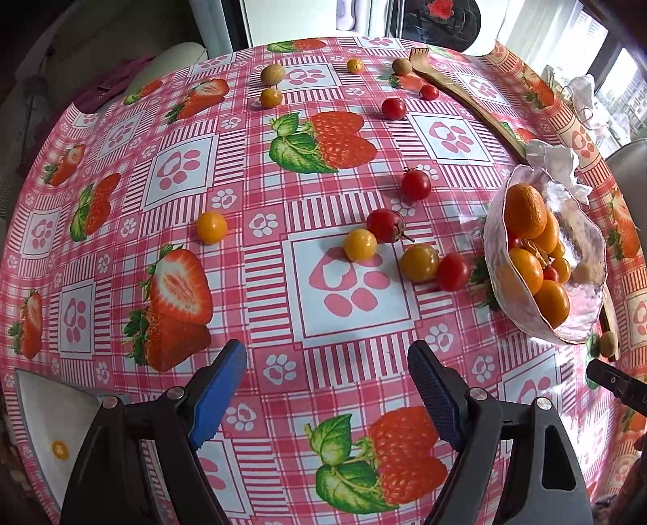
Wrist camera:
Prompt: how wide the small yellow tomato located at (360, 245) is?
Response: ~1.9 centimeters.

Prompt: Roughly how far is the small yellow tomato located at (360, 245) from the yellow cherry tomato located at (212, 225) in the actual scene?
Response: ~9.3 centimeters.

